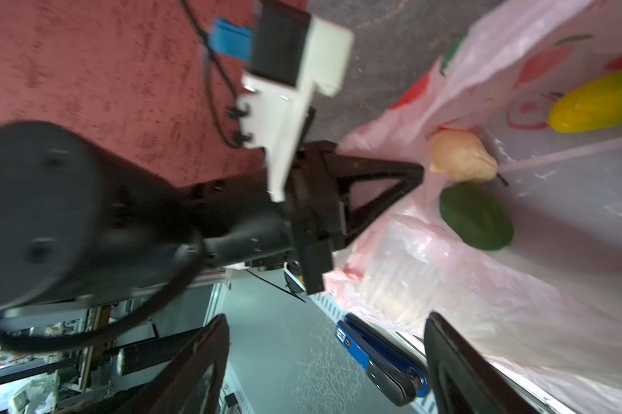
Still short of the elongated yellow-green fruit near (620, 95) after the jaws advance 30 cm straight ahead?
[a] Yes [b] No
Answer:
[b]
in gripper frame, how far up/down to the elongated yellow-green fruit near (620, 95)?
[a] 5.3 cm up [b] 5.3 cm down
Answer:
[a]
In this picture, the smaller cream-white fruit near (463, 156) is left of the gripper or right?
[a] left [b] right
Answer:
[b]
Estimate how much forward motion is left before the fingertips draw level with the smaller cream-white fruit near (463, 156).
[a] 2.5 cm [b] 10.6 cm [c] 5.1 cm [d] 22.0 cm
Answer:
[d]
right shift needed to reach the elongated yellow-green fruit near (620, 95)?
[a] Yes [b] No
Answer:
[a]
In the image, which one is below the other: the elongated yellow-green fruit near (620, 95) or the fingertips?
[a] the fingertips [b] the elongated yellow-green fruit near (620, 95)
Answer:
[a]
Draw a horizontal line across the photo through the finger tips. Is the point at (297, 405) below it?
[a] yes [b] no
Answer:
[a]
